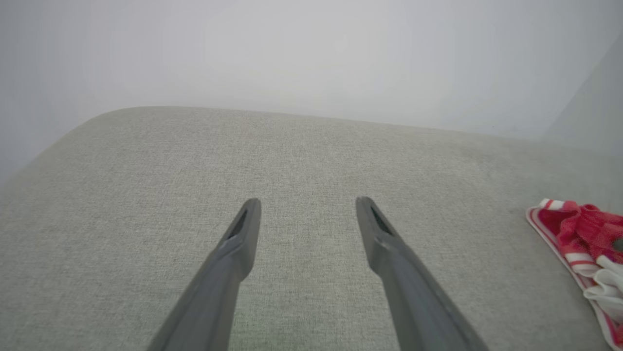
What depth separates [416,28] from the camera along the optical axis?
472mm

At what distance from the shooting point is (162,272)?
0.556 ft

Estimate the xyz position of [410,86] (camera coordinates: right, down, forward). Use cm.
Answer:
(23.1, -18.1, 54.5)

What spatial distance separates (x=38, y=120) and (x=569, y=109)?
1333 mm

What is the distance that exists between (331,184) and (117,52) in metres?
0.512

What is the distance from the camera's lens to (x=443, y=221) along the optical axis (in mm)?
227

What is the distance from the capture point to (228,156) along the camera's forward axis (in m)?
0.280

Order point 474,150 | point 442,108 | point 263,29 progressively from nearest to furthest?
point 474,150 < point 263,29 < point 442,108

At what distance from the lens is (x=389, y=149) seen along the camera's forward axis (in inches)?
12.80

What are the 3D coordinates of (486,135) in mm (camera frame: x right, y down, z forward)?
(315, -53, 418)

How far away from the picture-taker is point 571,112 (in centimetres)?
60.5

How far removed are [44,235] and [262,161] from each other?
0.647 ft

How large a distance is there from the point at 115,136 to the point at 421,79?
577mm

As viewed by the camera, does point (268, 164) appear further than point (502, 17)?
No

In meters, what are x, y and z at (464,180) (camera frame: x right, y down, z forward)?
(0.186, 0.018, 0.283)

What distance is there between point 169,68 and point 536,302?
0.635m

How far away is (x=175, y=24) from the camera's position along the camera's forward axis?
44.2cm

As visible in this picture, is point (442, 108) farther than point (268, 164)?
Yes

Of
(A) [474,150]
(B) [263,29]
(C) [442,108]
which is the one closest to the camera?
(A) [474,150]

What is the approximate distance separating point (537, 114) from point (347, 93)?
0.523 metres

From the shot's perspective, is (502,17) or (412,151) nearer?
(412,151)

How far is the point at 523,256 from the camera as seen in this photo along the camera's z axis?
0.206 meters

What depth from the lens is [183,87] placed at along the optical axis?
0.514 metres
